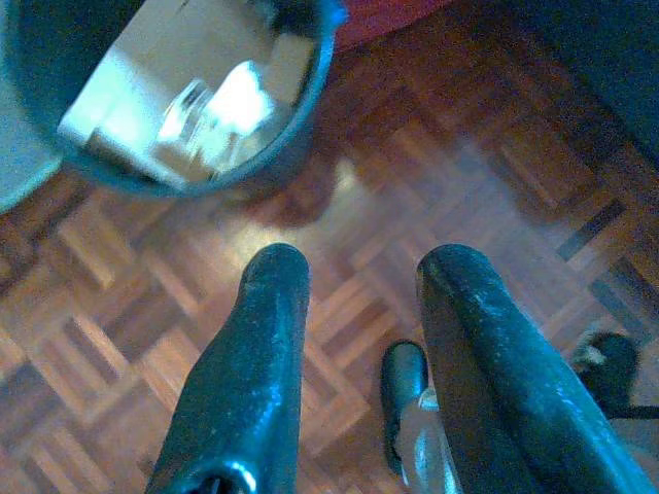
What's the distance to the spot at x=431, y=104 from the camera position? Roughly is fine. Write numbers in words.
Sixty-two centimetres.
how far is the spot at x=431, y=104 from the spot at x=620, y=341 in real life
Roughly is fine. Write numbers in words.
Forty-four centimetres.
In this picture, how far from the camera is the spot at x=357, y=384? Roughly is fine. Write numbers in words.
Sixty-one centimetres.
In three-dimensional space, how far apart are the spot at x=151, y=331 and the spot at x=357, y=384? Roughly is fine. Write numbers in words.
Thirty-one centimetres.
How far apart, point to point, are the spot at x=71, y=314 and the spot at x=4, y=339? Roughly is fine. Write numbers in words.
Eleven centimetres.
In this image, is the spot at x=620, y=341 over 34 centimetres away from the camera? True or false?
True.
